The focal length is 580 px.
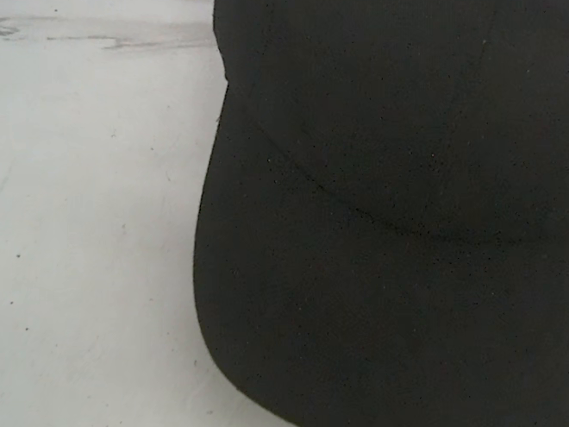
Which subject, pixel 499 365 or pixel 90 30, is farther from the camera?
pixel 90 30

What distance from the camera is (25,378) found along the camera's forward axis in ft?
0.78

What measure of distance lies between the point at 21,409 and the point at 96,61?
0.17 meters

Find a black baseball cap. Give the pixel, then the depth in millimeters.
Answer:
(437, 144), 200 millimeters

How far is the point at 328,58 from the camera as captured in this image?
20.5 centimetres

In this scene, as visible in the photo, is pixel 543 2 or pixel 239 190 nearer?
pixel 543 2

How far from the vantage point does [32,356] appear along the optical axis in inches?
9.54

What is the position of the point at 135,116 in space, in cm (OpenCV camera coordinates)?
(-7.6, -4.7, 30.8)

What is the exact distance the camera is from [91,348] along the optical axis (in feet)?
0.80

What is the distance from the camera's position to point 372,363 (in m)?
0.21

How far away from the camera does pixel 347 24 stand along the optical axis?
197 millimetres

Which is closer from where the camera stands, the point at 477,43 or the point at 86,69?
the point at 477,43

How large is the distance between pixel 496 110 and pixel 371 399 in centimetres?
10.3

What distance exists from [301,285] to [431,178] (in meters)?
0.06

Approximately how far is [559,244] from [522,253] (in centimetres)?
1.9

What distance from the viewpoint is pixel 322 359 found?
20.9cm

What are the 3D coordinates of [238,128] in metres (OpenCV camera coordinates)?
(-0.019, -0.034, 0.251)

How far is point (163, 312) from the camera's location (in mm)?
254
